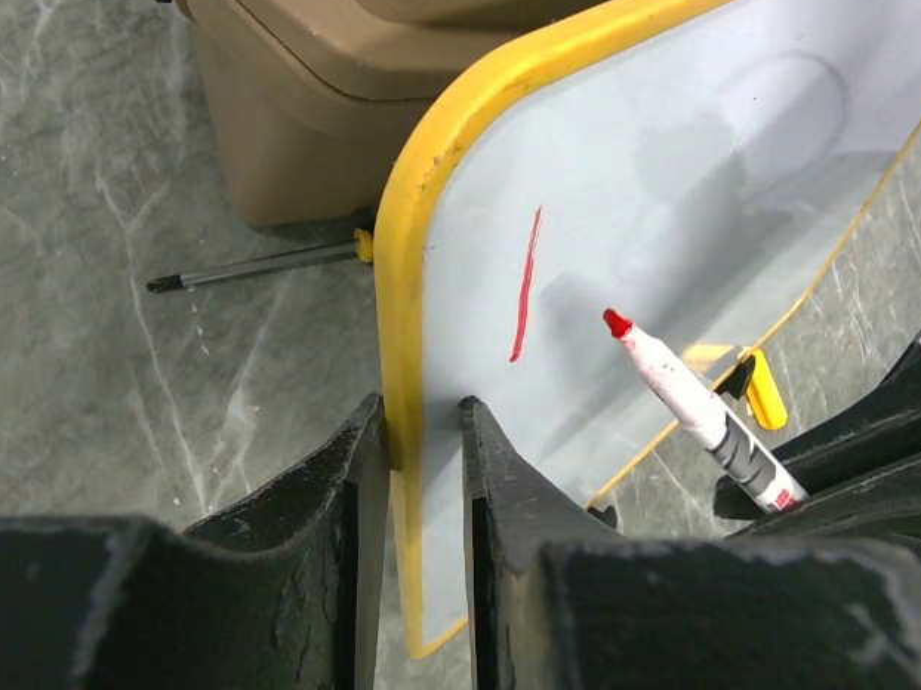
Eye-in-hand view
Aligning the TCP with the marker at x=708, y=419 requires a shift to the right.
